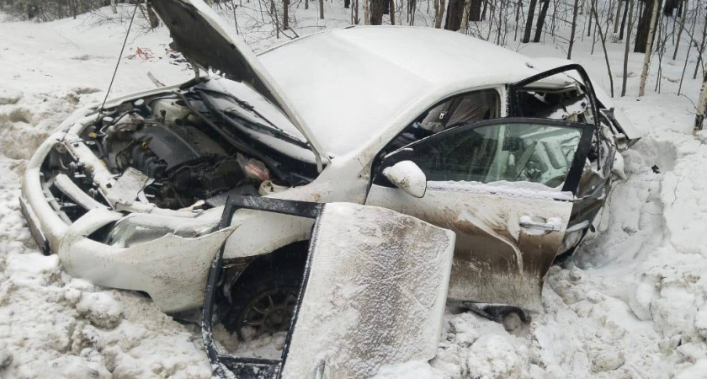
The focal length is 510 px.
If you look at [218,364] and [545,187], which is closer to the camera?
[218,364]

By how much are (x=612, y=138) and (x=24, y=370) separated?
443 cm

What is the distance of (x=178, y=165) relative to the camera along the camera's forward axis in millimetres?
3168

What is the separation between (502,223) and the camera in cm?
291

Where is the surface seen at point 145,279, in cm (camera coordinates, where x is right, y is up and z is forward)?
(-98, -42, 242)

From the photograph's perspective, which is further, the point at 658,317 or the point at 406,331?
the point at 658,317

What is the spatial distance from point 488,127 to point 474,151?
0.53 ft

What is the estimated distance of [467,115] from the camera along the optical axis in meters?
3.66

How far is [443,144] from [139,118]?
212cm

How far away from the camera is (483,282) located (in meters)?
3.02

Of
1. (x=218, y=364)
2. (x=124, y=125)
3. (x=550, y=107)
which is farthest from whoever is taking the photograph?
(x=550, y=107)

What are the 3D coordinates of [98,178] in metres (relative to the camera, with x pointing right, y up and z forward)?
(-1.43, 0.06, 2.87)

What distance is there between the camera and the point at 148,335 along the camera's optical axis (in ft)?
7.98

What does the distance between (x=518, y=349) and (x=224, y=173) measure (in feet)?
6.58

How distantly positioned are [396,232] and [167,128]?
70.4 inches

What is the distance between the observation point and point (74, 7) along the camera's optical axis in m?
16.5

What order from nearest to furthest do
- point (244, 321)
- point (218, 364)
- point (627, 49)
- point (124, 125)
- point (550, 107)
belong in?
point (218, 364) < point (244, 321) < point (124, 125) < point (550, 107) < point (627, 49)

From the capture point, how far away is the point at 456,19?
925 centimetres

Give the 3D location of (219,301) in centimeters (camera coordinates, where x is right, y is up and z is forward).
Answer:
(-70, -58, 266)

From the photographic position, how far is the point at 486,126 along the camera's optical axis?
2.96 meters

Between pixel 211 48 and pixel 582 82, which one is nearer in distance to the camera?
pixel 211 48

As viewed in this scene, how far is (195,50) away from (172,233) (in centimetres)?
128

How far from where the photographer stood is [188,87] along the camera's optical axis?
12.8 ft
